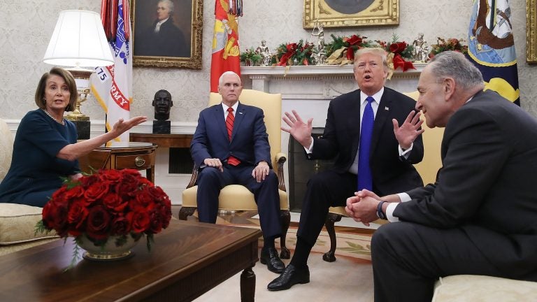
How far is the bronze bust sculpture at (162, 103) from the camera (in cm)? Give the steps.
Opposite edges: (162, 89), (162, 121)
Real size ≈ 35.9 cm
Size in pixels = 121 - 89 = 32 px
Focal length ≈ 450 px
Depth = focal length * real size / size in pixels = 450 * 35.9 / 32 = 504.8 cm
